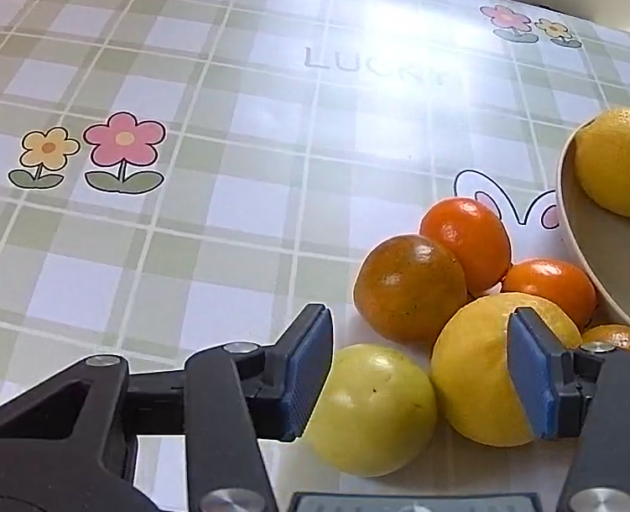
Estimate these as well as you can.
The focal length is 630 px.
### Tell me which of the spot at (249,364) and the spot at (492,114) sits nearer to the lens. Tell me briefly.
That's the spot at (249,364).

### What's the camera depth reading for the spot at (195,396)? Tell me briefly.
It's about 9.3cm away.

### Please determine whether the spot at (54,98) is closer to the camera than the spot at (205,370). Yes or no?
no

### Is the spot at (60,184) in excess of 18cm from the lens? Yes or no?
yes

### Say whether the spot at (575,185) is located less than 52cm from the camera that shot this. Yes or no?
yes

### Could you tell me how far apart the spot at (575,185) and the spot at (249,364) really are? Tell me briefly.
Straight line: 24.6cm.

